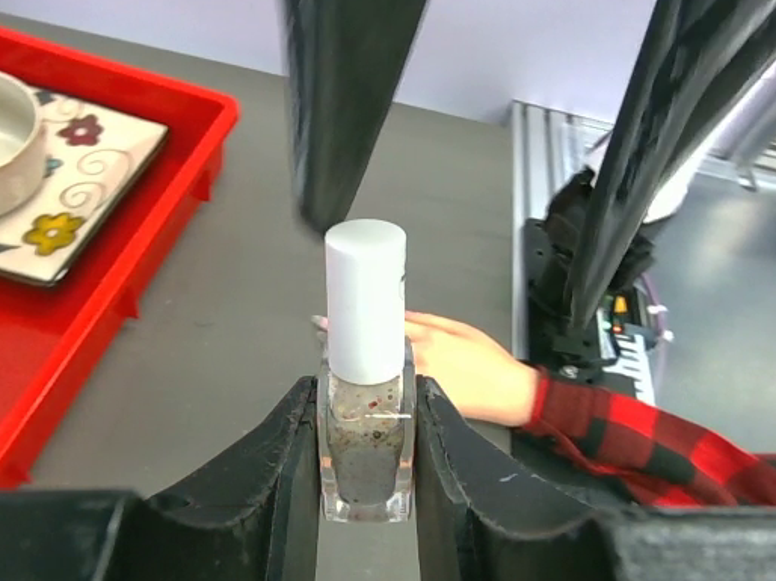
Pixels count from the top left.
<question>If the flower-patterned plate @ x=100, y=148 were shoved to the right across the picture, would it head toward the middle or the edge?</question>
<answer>The middle</answer>
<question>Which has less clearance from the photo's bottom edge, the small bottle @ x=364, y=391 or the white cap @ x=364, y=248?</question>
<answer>The small bottle</answer>
